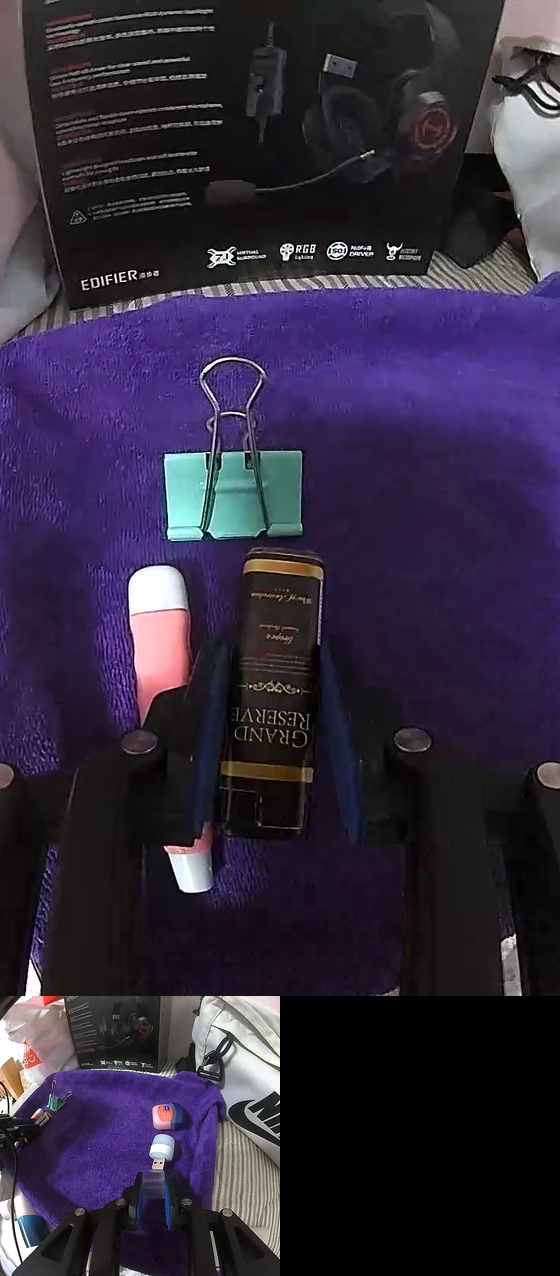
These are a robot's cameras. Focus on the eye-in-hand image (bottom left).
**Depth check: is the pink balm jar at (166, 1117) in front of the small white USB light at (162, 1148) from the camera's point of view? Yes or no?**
no

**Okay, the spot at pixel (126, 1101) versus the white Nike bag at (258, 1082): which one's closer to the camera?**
white Nike bag at (258, 1082)

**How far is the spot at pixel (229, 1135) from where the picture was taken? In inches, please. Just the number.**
6

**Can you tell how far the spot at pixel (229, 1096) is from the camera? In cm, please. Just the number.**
13

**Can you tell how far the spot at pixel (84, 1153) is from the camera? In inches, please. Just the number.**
6

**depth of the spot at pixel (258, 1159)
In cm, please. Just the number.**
13

